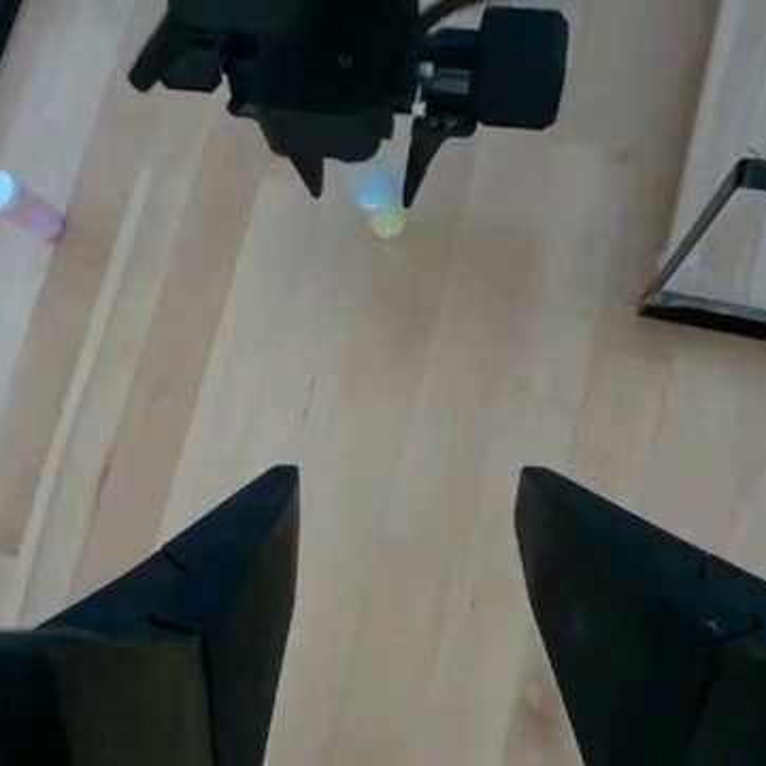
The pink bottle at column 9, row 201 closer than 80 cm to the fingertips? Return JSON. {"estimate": true}
